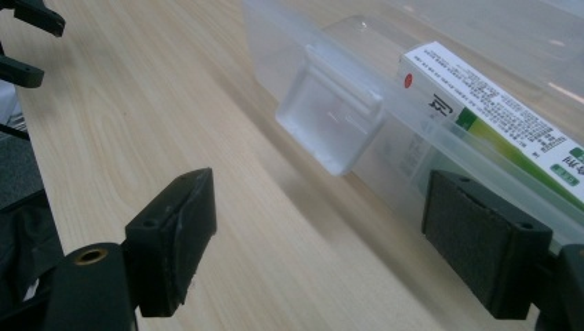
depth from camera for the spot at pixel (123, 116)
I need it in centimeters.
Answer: 29.3
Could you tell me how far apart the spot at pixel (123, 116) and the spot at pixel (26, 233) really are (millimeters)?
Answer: 176
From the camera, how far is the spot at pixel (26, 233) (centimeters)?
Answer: 32.3
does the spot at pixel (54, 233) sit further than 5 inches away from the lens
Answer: yes
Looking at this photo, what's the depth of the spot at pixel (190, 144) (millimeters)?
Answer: 273
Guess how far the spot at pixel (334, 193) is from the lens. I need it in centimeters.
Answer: 24.1
